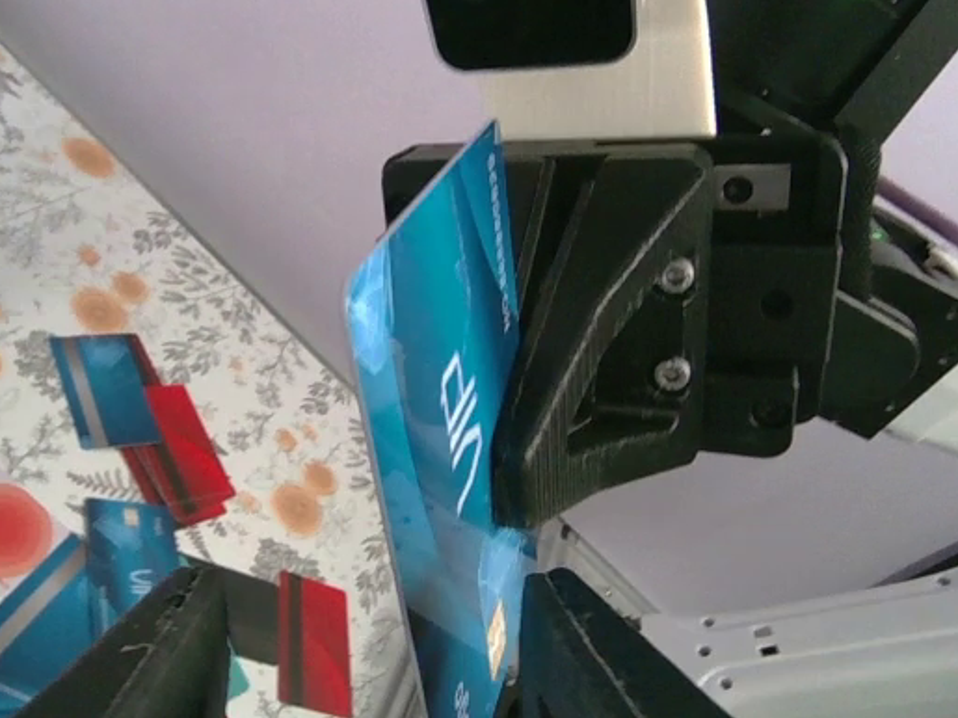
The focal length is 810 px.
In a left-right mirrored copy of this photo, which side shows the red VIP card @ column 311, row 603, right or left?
right
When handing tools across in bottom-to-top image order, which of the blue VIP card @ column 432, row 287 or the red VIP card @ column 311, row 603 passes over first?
the red VIP card
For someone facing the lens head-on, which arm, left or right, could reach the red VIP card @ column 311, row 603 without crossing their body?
right
